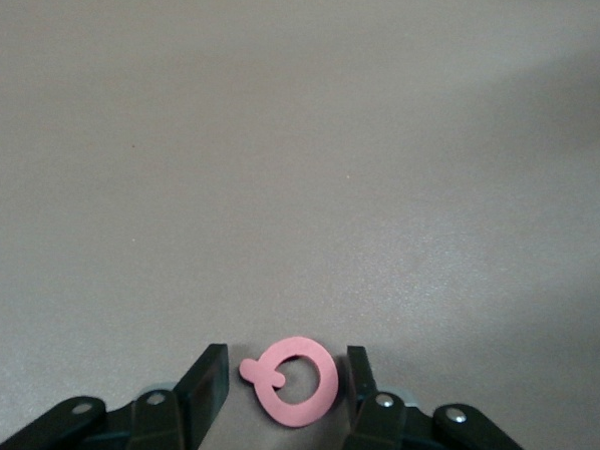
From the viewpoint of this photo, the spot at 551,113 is 0.201 m away.
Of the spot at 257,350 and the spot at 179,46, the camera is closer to the spot at 257,350.
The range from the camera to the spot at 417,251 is 0.173 m.
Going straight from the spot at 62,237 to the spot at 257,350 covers 0.102 m.
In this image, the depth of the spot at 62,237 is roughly 0.176 m.
